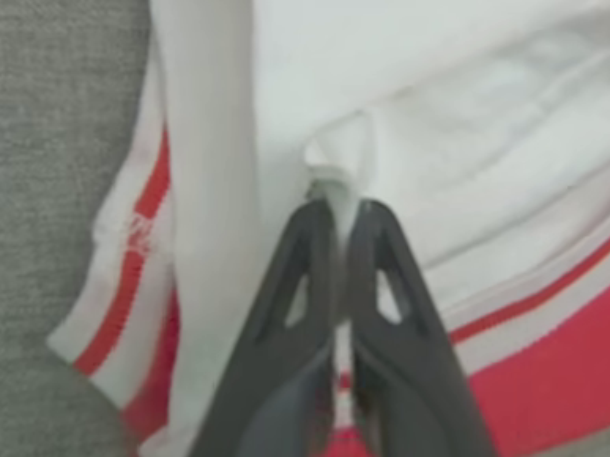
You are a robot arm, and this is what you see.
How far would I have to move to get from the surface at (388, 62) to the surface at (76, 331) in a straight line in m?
0.071 m
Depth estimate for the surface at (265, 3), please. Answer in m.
0.131 m
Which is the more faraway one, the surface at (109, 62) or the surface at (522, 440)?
the surface at (522, 440)
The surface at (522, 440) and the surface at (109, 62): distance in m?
0.104 m
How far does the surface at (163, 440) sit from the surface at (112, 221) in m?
0.035 m
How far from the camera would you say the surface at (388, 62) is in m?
0.138 m
